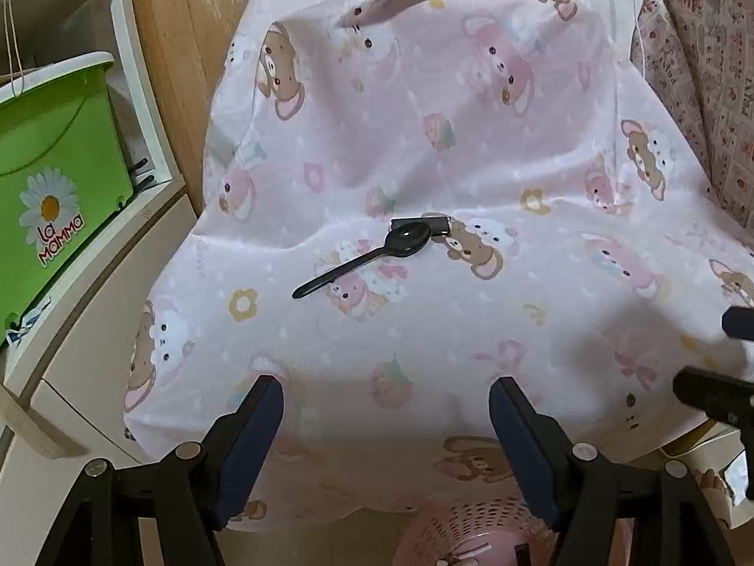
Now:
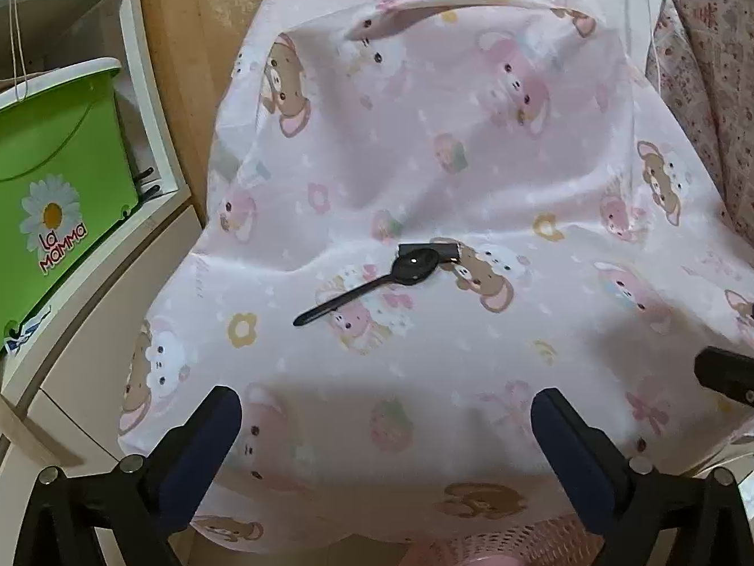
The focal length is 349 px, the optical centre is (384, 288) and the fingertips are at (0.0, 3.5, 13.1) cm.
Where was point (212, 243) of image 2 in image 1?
[211, 223]
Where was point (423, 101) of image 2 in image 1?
[412, 83]
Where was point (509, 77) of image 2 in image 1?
[494, 59]
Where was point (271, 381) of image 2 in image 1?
[274, 350]
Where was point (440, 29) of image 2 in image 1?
[427, 15]
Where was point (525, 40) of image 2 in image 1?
[509, 24]
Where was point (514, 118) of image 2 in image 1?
[499, 98]
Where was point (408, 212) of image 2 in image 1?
[400, 188]
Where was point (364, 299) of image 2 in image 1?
[359, 271]
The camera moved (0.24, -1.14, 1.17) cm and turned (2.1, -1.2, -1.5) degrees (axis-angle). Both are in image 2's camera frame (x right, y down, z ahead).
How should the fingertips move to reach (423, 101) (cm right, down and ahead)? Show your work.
Same point in image 1: (412, 83)
Lens distortion: too large to triangulate
Estimated depth ≈ 23.8 cm
Right of the camera ≈ 3.0 cm
Down from the camera ≈ -14.2 cm
From the fingertips = (right, down, depth) - fingertips = (3.0, -14.2, 23.8) - (0.0, 3.5, 13.1) = (3.0, -17.7, 10.7) cm
Is that point where the fingertips would close? no
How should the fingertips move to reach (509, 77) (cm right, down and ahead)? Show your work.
Same point in image 1: (494, 59)
Lens distortion: too large to triangulate
Estimated depth ≈ 21.5 cm
Right of the camera ≈ 9.4 cm
Down from the camera ≈ -15.8 cm
From the fingertips = (right, down, depth) - fingertips = (9.4, -15.8, 21.5) - (0.0, 3.5, 13.1) = (9.4, -19.3, 8.4) cm
Is that point where the fingertips would close? no
